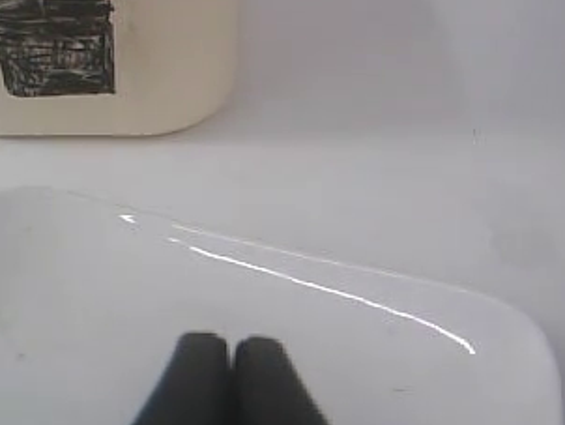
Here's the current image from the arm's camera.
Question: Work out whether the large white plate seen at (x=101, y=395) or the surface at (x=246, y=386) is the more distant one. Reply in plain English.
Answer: The large white plate seen at (x=101, y=395) lies farther out.

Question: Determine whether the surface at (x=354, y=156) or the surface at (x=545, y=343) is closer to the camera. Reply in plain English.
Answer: The surface at (x=545, y=343) is in front.

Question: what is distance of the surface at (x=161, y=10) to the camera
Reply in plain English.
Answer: Estimated at 0.408 meters.

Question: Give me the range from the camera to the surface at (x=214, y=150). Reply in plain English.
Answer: The camera is 0.457 meters from the surface at (x=214, y=150).

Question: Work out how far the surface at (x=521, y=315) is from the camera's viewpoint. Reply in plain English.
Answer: It's about 0.341 meters away.

